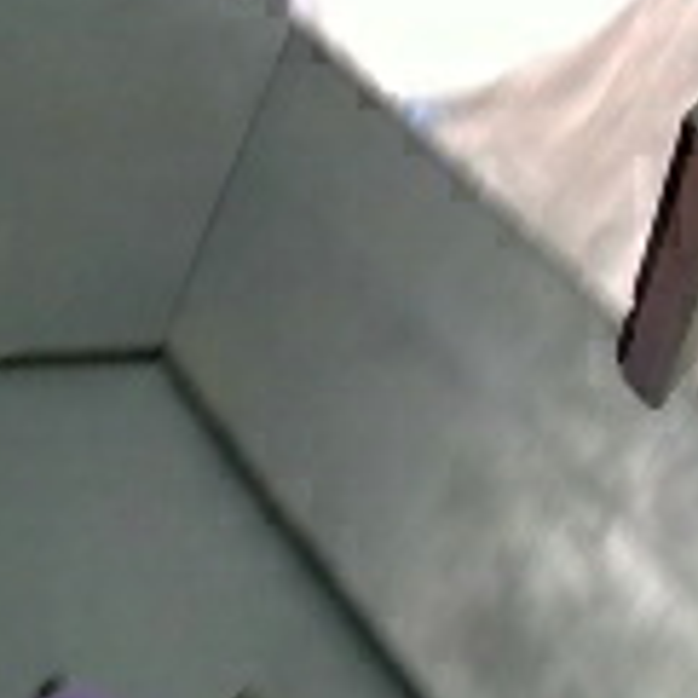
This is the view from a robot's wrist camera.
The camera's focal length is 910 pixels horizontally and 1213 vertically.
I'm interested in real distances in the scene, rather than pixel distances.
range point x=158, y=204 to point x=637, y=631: 32.8 centimetres
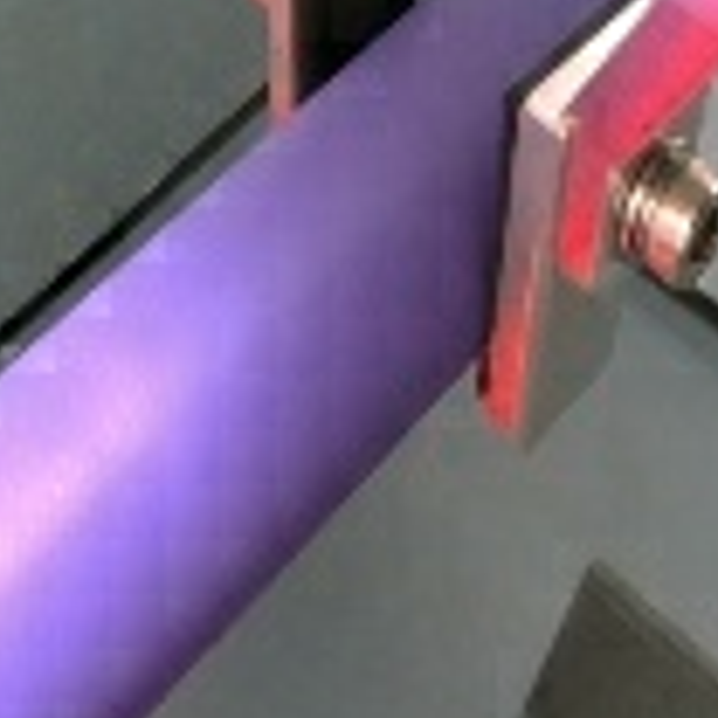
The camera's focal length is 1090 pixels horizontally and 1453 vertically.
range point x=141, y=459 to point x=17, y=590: 1.8 centimetres
